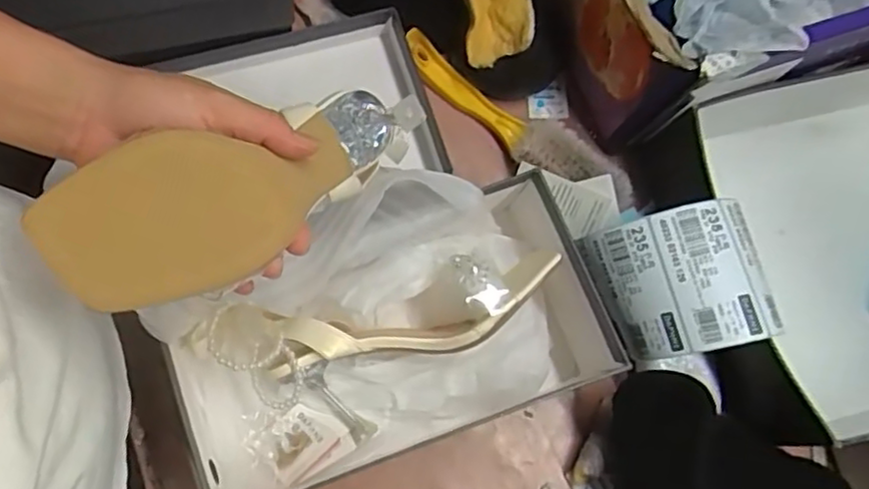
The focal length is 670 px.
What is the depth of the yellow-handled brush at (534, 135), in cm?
57.8
